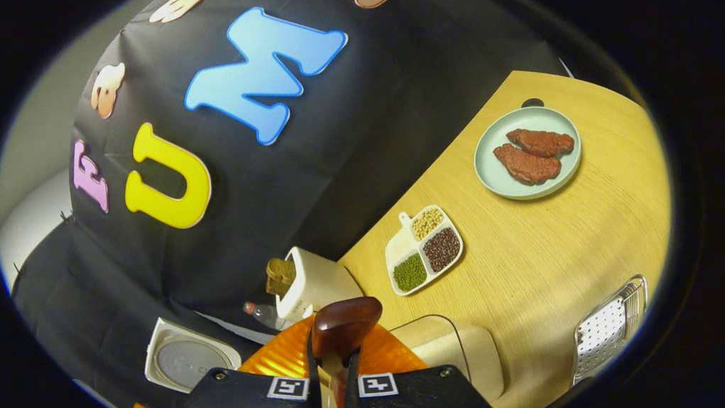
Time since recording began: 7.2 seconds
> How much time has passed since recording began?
7.2 seconds
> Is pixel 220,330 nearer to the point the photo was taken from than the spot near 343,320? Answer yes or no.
No
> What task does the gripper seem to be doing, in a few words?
Holding a dark reddish-brown object
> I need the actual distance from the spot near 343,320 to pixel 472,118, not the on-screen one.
The distance from the spot near 343,320 to pixel 472,118 is 587 millimeters.
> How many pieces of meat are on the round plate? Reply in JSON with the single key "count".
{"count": 2}
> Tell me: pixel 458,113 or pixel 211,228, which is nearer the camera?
Of the two, pixel 458,113 and pixel 211,228, the one nearest the camera is pixel 458,113.
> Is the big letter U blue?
No, the letter U is yellow.
